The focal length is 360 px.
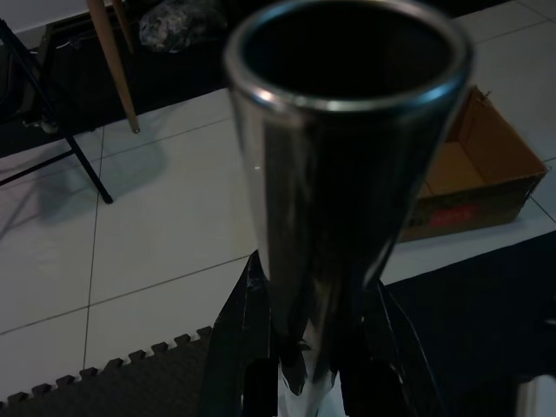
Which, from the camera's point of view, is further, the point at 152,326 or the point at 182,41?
the point at 182,41

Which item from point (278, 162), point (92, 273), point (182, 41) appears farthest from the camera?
point (182, 41)

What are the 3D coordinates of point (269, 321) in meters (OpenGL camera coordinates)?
(-0.002, -0.021, -0.067)

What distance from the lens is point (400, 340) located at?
6.5 cm

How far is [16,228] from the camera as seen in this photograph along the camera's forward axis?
112.9 cm

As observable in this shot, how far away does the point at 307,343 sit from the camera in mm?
67

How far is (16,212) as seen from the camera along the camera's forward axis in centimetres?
117.3

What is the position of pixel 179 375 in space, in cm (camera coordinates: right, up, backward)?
(-22.3, -35.6, -77.0)

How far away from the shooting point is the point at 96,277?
966 mm

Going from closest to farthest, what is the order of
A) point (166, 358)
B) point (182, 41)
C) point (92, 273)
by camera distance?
point (166, 358)
point (92, 273)
point (182, 41)

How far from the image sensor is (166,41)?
156.6cm

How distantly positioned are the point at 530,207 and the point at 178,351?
0.935 meters

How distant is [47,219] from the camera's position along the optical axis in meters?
1.129

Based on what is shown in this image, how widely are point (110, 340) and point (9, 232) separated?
1.915 ft

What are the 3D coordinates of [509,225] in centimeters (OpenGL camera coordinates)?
(57.0, -2.9, -87.0)

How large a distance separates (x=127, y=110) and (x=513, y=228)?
126.5 centimetres

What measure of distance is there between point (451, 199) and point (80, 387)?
3.060 feet

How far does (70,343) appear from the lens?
0.873 metres

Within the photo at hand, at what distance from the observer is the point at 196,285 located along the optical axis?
2.964 feet

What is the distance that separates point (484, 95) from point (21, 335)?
1.325 metres

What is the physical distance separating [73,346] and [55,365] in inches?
2.13

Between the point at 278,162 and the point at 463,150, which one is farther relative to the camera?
the point at 463,150
